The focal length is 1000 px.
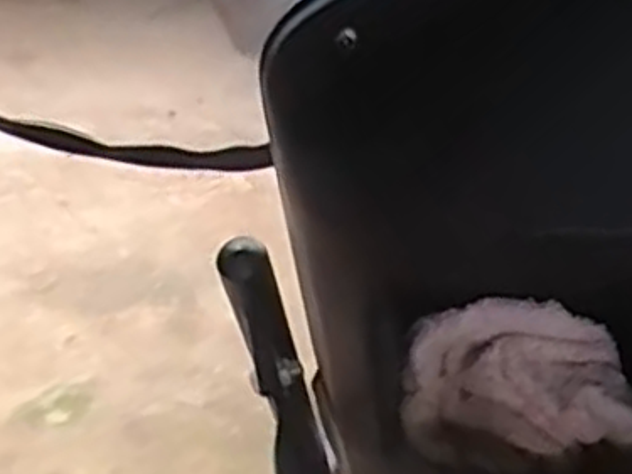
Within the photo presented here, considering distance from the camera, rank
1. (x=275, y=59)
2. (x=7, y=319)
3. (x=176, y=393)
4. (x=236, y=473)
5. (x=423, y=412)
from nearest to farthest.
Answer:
(x=275, y=59)
(x=423, y=412)
(x=236, y=473)
(x=176, y=393)
(x=7, y=319)

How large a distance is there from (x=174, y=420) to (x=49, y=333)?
34.2 centimetres

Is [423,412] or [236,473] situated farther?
[236,473]

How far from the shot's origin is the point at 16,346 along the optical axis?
159.4cm

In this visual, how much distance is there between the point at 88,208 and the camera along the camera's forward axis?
74.53 inches

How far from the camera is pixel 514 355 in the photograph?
0.427 m

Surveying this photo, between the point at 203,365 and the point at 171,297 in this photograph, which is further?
the point at 171,297

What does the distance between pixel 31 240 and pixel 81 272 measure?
0.152 meters

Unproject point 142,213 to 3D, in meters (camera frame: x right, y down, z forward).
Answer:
(-0.319, -0.043, 1.863)

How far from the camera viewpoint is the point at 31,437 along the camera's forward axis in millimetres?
1382

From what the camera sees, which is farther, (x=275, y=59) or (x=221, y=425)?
(x=221, y=425)

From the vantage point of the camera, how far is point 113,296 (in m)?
1.710

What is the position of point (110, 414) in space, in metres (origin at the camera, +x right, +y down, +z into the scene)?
(-0.289, 0.250, 1.426)

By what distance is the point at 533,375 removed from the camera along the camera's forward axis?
422mm

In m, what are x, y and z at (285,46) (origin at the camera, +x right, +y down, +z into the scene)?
(-0.008, -0.050, 0.266)

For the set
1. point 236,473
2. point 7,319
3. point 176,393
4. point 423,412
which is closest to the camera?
point 423,412

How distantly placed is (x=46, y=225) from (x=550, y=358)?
159.1cm

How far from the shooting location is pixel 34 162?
207.1cm

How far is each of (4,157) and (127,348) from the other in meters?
0.761

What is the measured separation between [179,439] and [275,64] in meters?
1.168

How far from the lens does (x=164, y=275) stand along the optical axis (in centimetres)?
172.7

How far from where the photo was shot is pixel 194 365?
152.0 cm

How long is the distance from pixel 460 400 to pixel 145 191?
1.502 metres
